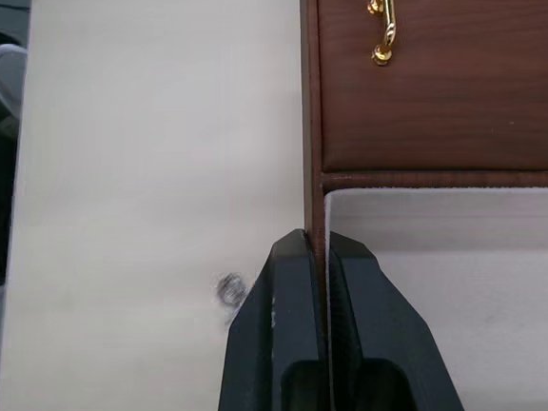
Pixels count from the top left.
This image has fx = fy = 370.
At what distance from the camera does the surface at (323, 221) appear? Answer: Around 79 mm.
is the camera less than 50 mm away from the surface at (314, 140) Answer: No.
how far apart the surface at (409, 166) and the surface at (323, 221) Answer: It's about 21 mm.
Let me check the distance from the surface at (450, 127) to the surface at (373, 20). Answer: 32 mm
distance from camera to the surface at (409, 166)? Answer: It's roughly 78 mm from the lens.
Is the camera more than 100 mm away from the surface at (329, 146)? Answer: No.
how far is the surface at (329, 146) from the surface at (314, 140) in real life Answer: ~4 mm
